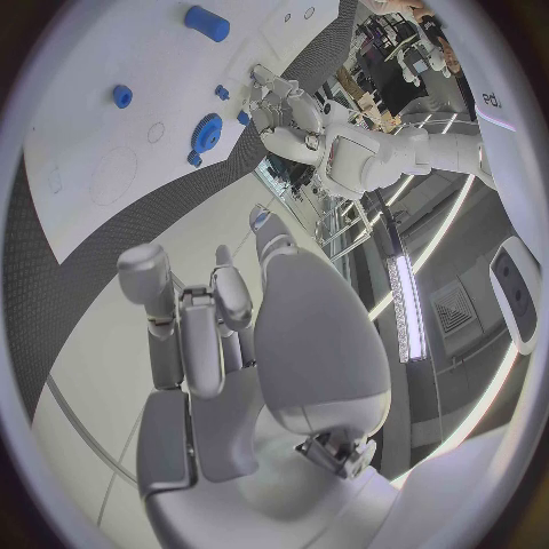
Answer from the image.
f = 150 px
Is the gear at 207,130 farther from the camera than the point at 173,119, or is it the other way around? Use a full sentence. Of the gear at 207,130 and the point at 173,119, the more remote from the camera is the gear at 207,130.
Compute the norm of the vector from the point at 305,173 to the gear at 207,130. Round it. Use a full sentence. Measured in 3D, the distance from the point at 305,173 to the gear at 207,130 is 216 cm.
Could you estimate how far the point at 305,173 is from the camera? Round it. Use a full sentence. The z-distance from the camera to the point at 305,173 is 201 cm.
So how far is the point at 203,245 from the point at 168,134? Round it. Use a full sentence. distance from the point at 203,245 to the point at 168,134 is roughly 106 cm
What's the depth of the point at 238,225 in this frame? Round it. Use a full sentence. Looking through the camera, the point at 238,225 is about 134 cm away.
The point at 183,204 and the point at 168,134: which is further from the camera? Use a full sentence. Of the point at 183,204 and the point at 168,134, the more remote from the camera is the point at 183,204.
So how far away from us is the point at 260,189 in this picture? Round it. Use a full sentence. The range from the camera to the point at 260,189 is 143 cm.
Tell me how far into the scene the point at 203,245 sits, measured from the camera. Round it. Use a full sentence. The camera sees the point at 203,245 at a depth of 113 cm.
